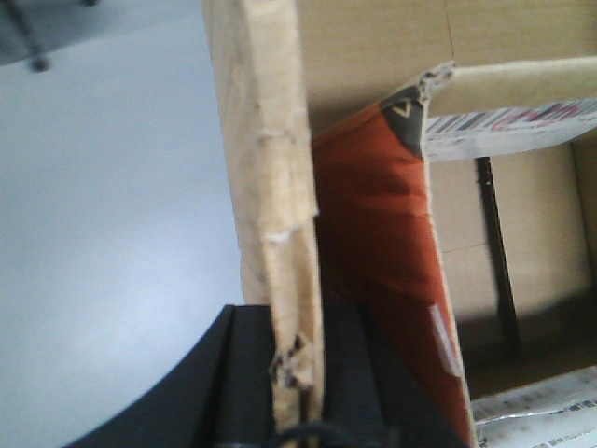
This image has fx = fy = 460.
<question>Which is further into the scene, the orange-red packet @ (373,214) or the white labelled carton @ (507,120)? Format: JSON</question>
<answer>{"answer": "white labelled carton"}</answer>
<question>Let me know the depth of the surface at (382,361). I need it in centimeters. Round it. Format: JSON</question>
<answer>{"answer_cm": 9}</answer>
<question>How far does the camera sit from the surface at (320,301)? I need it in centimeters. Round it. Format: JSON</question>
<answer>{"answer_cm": 9}</answer>
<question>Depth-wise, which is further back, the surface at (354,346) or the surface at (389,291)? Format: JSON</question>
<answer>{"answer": "surface at (389,291)"}</answer>
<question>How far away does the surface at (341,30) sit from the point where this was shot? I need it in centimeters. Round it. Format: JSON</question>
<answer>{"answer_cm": 29}</answer>
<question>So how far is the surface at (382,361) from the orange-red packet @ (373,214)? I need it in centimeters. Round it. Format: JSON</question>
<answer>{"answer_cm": 6}</answer>
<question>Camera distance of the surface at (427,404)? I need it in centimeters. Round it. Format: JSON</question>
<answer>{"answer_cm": 8}</answer>
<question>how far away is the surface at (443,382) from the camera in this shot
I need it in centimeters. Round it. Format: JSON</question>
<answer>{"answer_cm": 12}</answer>
